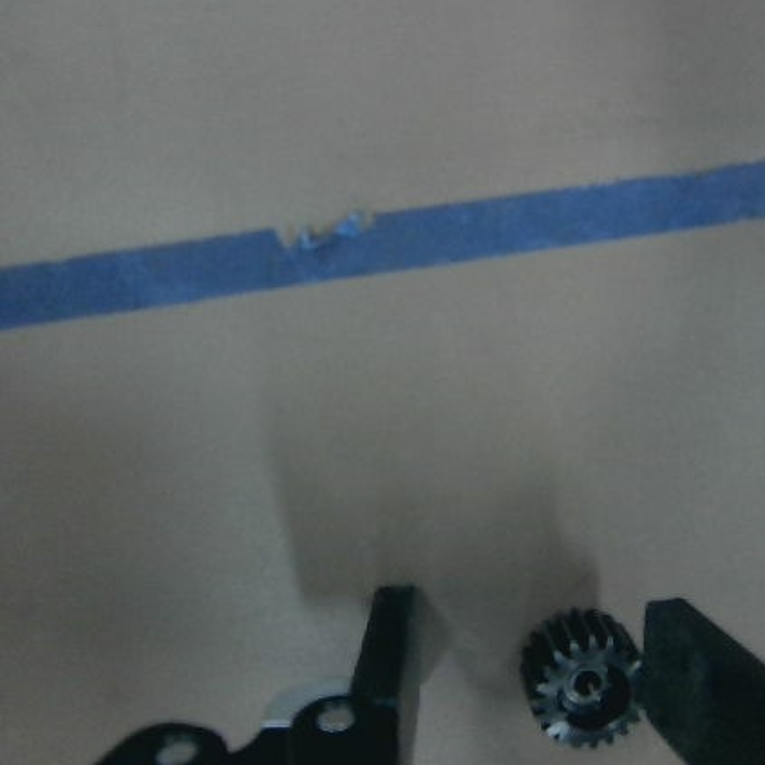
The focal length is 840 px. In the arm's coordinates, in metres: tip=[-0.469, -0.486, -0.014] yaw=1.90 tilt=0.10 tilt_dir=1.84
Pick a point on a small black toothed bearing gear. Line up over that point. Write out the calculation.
Small black toothed bearing gear: pixel (581, 689)
Going straight down, the gripper lands at: (533, 634)
Offset right in the image ≈ 0.007 m
Offset up in the image ≈ -0.005 m
Image right, in the arm's axes = (cos(yaw), sin(yaw)) = (cos(1.90), sin(1.90)) = (-0.323, 0.946)
Image up, in the arm's axes = (-sin(yaw), cos(yaw)) = (-0.946, -0.323)
Move = offset right × image right + offset up × image up = 0.007 × (-0.323, 0.946) + (-0.005) × (-0.946, -0.323) = (0.002, 0.008) m
Goal = tip + move = (-0.469, -0.486) + (0.002, 0.008) = (-0.467, -0.478) m
Distance to move = √(0.002² + 0.008²) = 0.008 m
Already lined up (within 0.02 m)? 0.008 < 0.02, so yes
